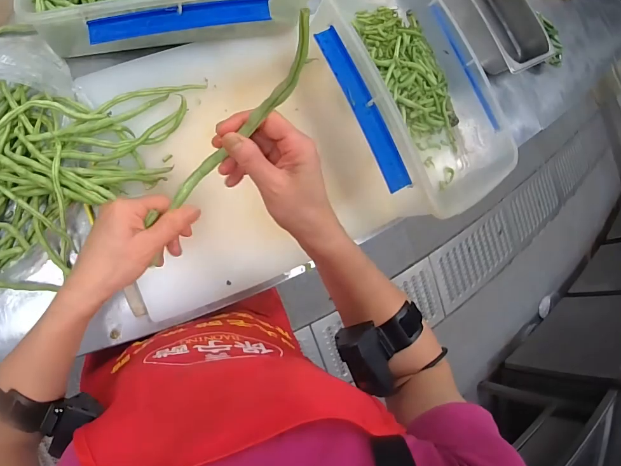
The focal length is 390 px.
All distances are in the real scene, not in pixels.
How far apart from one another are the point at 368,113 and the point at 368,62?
0.067 meters

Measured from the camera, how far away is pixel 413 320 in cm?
36.6

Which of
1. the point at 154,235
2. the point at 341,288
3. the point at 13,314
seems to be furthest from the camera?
the point at 13,314

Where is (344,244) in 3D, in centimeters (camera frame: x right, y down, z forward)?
(2.9, 1.0, 32.8)

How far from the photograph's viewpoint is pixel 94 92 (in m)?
0.434

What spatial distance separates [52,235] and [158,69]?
0.275 meters

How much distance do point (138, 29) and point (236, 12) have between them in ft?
0.415

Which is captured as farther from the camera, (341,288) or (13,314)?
(13,314)

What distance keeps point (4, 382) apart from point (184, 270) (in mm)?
264

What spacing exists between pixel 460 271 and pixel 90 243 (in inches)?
68.63

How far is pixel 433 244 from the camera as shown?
1741 mm

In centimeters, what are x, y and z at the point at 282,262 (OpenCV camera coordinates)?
(-3.7, 3.9, 52.8)

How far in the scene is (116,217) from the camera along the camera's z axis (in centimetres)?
28.0

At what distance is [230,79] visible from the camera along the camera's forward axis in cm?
51.6

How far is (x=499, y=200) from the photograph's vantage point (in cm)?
184.9

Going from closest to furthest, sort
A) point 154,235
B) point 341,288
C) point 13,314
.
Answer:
point 154,235
point 341,288
point 13,314

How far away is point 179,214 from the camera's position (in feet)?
1.008

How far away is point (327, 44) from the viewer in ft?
1.598

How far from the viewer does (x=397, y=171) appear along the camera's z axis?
50.4cm

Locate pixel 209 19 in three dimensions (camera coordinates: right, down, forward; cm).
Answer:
(-11.4, -26.3, 41.9)

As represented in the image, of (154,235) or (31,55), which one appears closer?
(154,235)

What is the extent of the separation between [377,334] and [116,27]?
44.7cm
